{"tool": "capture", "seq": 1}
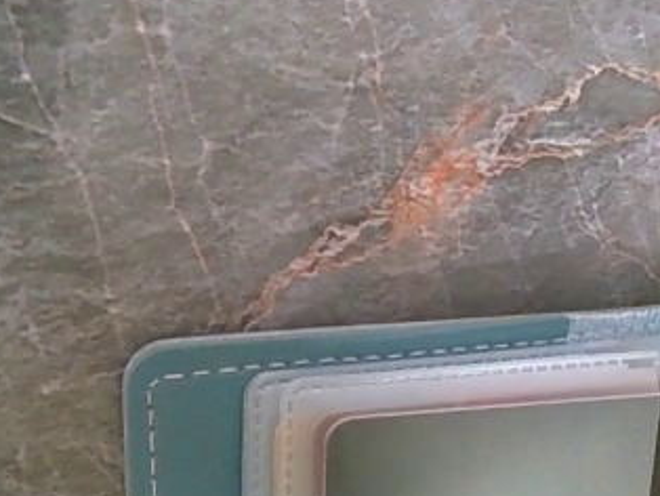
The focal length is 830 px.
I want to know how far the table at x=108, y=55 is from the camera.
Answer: 3.4 inches
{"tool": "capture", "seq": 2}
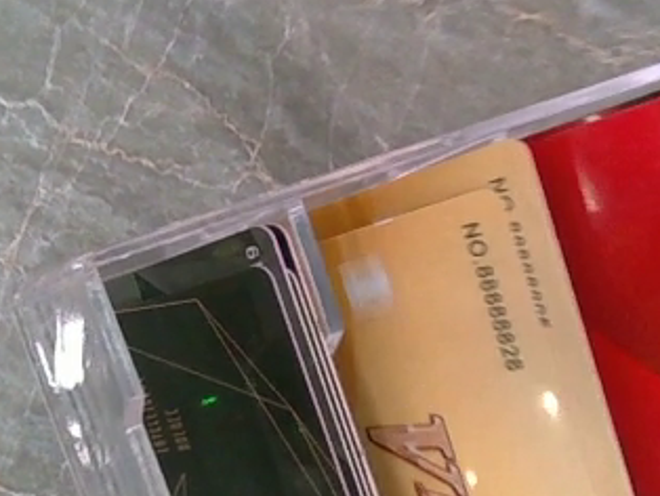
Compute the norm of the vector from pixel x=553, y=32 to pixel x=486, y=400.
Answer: 4.0 inches
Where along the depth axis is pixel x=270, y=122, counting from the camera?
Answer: 7.1 inches
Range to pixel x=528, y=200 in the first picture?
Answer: 4.5 inches
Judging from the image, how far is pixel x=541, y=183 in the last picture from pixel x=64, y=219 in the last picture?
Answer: 3.7 inches
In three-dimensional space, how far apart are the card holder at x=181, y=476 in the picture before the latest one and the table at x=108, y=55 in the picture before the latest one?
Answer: 1.9 inches
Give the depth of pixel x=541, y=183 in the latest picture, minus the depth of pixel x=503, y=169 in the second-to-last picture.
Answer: 1.1 inches
